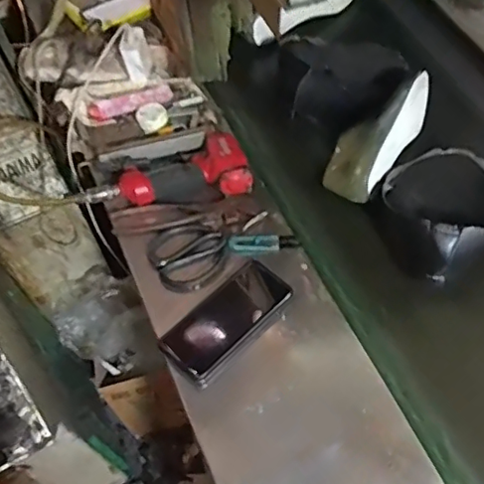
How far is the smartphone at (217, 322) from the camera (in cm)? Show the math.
Edge pixels: (176, 368), (273, 272)
Physical size parallel to the image plane ≈ 16.4 cm
Size in the image = √((273 − 176)² + (368 − 272)²) = 136 px
Focal length ≈ 570 px
Distance = focal length × physical size ÷ size in the image = 570 × 16.4 ÷ 136 = 68.7 cm
